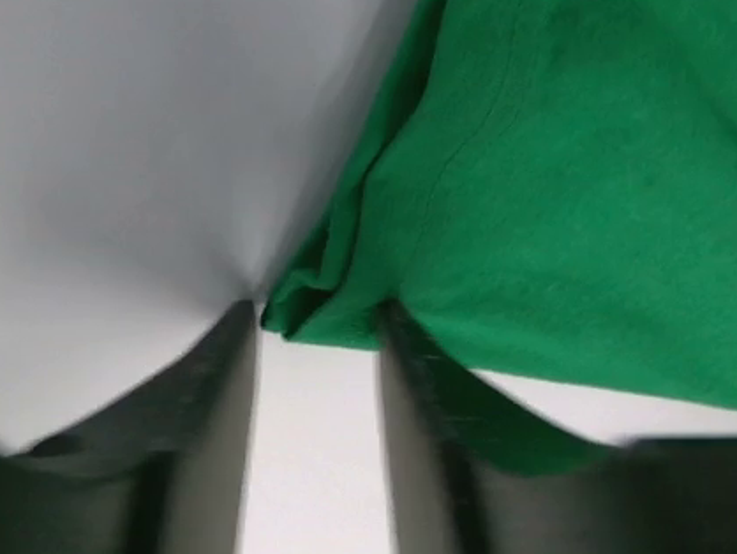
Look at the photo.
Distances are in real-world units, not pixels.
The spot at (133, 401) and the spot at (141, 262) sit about 4.8 cm from each other.
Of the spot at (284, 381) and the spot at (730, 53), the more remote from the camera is the spot at (284, 381).
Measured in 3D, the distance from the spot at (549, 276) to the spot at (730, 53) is 6.0 cm.
